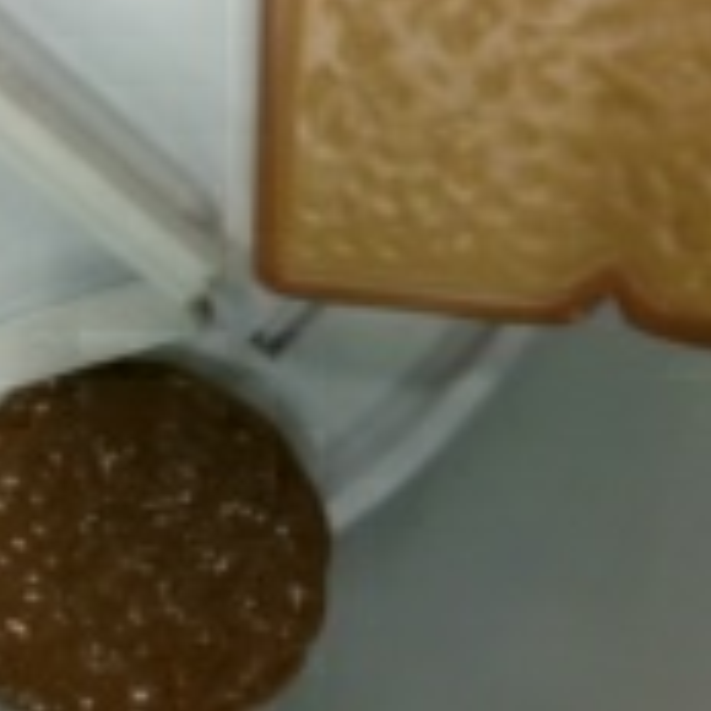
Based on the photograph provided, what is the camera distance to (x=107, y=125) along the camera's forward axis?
14.7 cm

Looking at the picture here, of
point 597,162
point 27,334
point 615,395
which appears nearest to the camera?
point 597,162

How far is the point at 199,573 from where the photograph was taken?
0.166m

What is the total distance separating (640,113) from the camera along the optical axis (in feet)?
0.409

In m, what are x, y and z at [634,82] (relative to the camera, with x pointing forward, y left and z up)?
(0.124, -0.037, 0.036)

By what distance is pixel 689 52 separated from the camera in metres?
0.121

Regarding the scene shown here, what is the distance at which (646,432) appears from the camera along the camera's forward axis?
0.240m

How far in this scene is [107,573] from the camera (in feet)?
0.552

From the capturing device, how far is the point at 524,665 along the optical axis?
254 millimetres

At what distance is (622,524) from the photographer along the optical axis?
9.65 inches

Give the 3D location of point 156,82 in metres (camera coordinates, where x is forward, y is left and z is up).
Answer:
(0.148, 0.031, 0.042)

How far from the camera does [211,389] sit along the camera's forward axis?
161 mm

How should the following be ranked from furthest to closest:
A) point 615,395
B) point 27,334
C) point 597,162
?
1. point 615,395
2. point 27,334
3. point 597,162

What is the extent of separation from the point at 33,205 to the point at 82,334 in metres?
0.023

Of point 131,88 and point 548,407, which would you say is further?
point 548,407

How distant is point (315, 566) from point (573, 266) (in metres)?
0.070

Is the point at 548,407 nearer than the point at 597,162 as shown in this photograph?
No

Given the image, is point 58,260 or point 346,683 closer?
point 58,260

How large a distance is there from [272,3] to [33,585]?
0.109 metres

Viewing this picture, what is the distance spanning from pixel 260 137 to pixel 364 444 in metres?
0.057

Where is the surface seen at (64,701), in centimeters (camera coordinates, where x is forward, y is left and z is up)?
(17.4, 5.4, -6.4)

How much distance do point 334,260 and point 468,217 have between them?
21 millimetres
